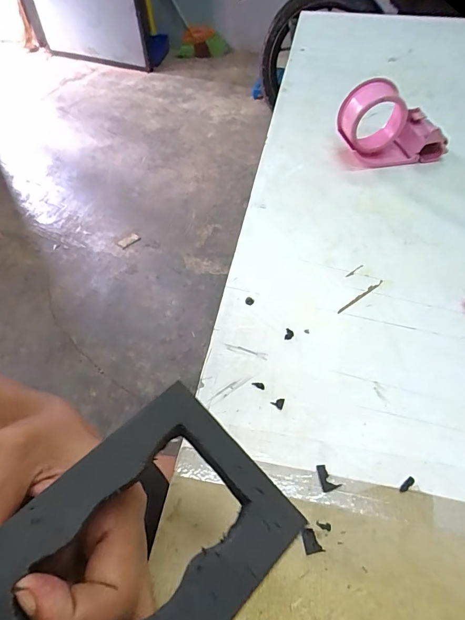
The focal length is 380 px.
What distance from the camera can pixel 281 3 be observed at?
47.05 inches

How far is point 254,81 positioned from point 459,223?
5.404 feet

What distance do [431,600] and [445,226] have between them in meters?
0.346

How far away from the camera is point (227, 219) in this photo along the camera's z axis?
4.607 feet

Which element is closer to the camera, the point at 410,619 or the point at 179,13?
the point at 410,619

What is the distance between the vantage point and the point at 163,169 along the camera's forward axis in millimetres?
1710

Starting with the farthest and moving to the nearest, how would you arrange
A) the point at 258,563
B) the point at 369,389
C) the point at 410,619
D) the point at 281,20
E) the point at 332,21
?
the point at 281,20, the point at 332,21, the point at 369,389, the point at 410,619, the point at 258,563

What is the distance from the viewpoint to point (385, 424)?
0.948 ft

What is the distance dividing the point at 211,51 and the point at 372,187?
6.784 feet

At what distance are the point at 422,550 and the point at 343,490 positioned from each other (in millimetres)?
55

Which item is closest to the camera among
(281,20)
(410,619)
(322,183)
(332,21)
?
(410,619)

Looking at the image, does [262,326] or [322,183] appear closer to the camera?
[262,326]

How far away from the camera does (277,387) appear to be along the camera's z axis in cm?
30.9

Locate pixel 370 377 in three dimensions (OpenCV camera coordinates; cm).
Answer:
(11.3, 5.5, 31.2)

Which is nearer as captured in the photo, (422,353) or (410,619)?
(410,619)

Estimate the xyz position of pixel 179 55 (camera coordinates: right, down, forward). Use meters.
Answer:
(-0.321, -1.546, 2.314)

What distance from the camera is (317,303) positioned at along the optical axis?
0.358m

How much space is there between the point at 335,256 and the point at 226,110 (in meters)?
1.677

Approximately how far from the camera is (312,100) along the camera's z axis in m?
0.600

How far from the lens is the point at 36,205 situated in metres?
1.618

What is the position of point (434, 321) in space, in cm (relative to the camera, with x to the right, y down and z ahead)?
(18.2, 1.0, 34.3)

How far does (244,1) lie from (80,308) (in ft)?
3.833

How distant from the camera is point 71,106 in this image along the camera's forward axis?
2221 millimetres
